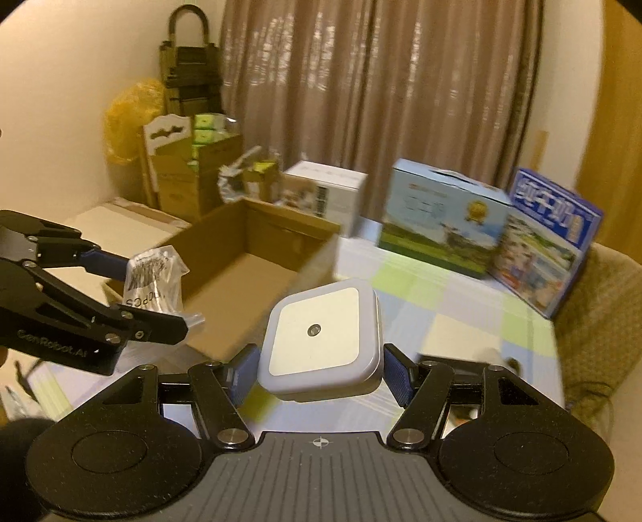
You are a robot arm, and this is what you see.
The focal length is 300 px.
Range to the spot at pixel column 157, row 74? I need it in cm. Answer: 129.4 cm.
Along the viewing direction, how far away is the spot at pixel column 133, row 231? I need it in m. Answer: 1.182 m.
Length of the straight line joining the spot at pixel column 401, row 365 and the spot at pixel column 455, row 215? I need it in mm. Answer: 591 mm.
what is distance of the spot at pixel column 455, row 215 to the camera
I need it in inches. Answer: 23.7 in.
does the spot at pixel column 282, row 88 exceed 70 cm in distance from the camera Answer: Yes.
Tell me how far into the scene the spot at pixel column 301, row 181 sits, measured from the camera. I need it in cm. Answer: 68.6 cm.
